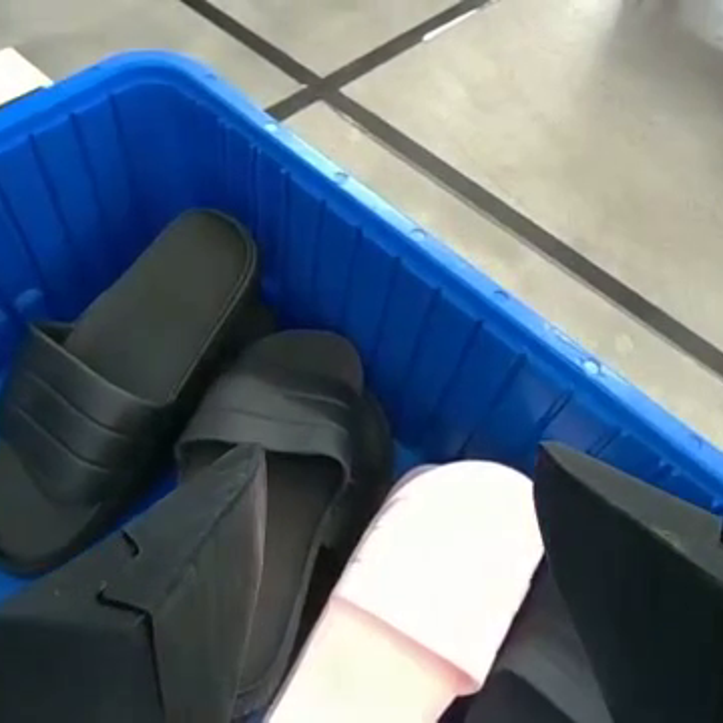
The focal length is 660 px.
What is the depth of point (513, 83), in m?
2.254
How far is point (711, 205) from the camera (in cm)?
201.3
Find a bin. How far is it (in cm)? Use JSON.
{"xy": [378, 211], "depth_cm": 40.2}
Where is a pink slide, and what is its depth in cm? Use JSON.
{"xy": [416, 573], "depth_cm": 37.4}
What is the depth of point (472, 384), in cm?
42.0
